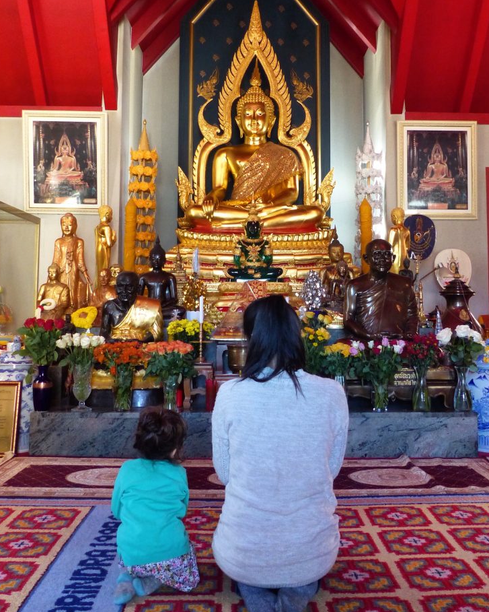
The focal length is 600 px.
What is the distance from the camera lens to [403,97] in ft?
22.2

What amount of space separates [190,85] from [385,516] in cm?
674

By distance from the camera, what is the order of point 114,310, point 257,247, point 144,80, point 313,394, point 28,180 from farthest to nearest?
1. point 144,80
2. point 28,180
3. point 257,247
4. point 114,310
5. point 313,394

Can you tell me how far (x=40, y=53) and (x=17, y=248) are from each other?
219 cm

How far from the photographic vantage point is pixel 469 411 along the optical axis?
3.72 m

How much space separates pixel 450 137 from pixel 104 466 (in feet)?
18.2

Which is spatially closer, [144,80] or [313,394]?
[313,394]

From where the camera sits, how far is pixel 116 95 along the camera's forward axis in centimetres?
673

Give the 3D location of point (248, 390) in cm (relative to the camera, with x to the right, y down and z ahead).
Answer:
(1, 23, 164)

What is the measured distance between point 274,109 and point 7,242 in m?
4.17

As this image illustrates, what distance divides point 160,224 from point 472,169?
3932 millimetres

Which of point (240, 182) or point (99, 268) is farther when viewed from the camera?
point (240, 182)

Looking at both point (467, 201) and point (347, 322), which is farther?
point (467, 201)

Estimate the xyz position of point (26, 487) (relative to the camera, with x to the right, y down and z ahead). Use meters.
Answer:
(-1.07, 0.89, 2.98)

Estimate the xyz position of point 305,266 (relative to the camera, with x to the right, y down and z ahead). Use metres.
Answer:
(0.68, -0.43, 6.70)

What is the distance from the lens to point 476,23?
6.32m

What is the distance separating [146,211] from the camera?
6.84 meters

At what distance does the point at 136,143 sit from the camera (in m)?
7.36

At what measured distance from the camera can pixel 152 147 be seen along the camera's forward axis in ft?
26.5

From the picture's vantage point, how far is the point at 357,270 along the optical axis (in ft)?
20.4

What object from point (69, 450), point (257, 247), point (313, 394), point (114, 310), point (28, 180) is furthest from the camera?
point (28, 180)

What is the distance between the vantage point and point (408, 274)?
5.95m

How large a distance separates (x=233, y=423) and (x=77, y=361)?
2.36 meters
